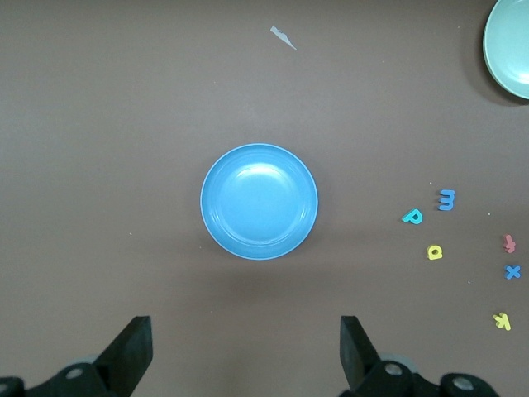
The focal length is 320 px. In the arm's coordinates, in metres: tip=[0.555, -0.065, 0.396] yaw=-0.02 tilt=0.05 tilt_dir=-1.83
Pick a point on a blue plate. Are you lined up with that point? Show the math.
Blue plate: pixel (259, 193)
Spot straight below the gripper: (264, 206)
Gap right in the picture ≈ -0.006 m
Gap up in the picture ≈ 0.022 m
Picture right, in the arm's axes = (cos(yaw), sin(yaw)) = (cos(-0.02), sin(-0.02)) = (1.000, -0.020)
Picture up, in the arm's axes = (-sin(yaw), cos(yaw)) = (0.020, 1.000)
Move = gap right × picture right + gap up × picture up = -0.006 × (1.000, -0.020) + 0.022 × (0.020, 1.000) = (-0.006, 0.022) m
Goal = tip + move = (0.555, -0.065) + (-0.006, 0.022) = (0.549, -0.043) m
Length of the move = √((-0.006)² + 0.022²) = 0.023 m
Lined up (within 0.02 m)? 0.023 ≥ 0.02, so no
